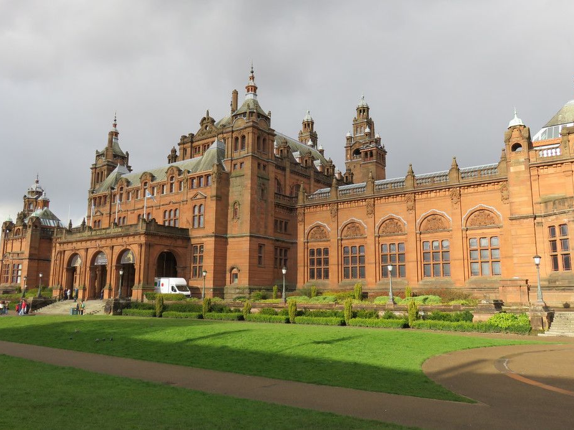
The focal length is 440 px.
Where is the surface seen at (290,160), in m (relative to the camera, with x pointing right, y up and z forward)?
(0.51, 7.47, 60.03)

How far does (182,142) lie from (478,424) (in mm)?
64391

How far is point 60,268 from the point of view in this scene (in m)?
59.8

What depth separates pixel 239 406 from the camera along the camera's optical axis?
32.0 ft

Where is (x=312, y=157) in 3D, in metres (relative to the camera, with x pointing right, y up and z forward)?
(3.96, 8.98, 68.18)

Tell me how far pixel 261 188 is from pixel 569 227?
104 feet

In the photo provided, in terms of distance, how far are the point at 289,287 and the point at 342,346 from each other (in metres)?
35.4

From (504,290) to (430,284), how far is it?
982 cm

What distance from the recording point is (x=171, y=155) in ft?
235

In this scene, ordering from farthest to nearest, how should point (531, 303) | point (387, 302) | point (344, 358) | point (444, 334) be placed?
1. point (387, 302)
2. point (531, 303)
3. point (444, 334)
4. point (344, 358)

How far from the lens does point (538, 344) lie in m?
20.6

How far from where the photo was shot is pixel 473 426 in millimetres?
8557

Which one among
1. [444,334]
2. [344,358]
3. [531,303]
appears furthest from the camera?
[531,303]

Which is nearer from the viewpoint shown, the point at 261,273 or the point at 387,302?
the point at 387,302

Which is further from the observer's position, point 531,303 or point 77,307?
point 77,307

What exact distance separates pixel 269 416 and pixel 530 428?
16.8 ft

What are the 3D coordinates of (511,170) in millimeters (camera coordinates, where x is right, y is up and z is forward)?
(19696, 3875, 38183)

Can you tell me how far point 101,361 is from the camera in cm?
1689

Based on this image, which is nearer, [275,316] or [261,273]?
[275,316]

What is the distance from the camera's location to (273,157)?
5567 cm

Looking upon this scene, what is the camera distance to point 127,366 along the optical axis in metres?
15.7

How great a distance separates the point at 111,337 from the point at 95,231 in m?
36.4

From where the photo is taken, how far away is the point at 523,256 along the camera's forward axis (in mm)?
36029
